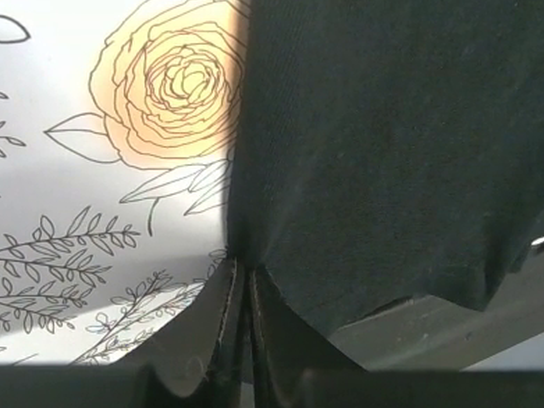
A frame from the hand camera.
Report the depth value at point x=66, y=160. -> roughly 4.0 inches
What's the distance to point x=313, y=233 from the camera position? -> roughly 5.9 inches
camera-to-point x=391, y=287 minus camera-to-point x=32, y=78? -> roughly 4.3 inches
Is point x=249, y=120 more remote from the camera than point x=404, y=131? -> no
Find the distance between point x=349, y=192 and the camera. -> roughly 5.7 inches
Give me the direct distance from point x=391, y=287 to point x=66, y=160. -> roughly 5.2 inches
